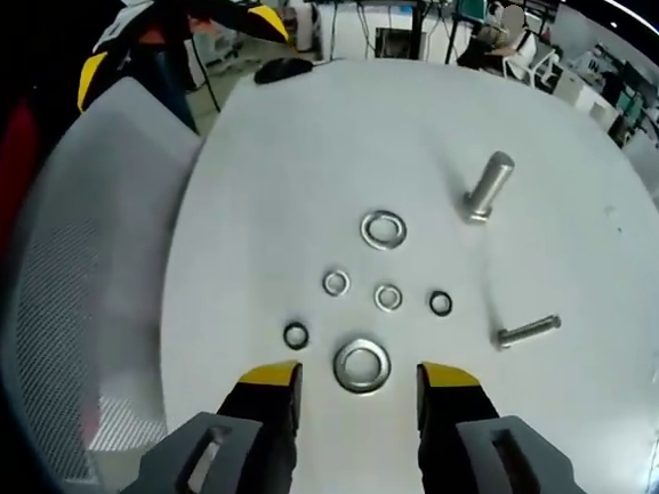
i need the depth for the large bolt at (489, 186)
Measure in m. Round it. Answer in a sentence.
From the lens, the large bolt at (489, 186) is about 0.15 m away.
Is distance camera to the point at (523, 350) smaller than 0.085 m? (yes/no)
no
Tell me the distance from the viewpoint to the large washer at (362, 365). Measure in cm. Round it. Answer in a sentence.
The depth of the large washer at (362, 365) is 14 cm.
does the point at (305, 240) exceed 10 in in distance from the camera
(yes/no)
no
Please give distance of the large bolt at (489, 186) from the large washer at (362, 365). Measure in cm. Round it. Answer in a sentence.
The segment joining the large bolt at (489, 186) and the large washer at (362, 365) has a length of 16 cm.
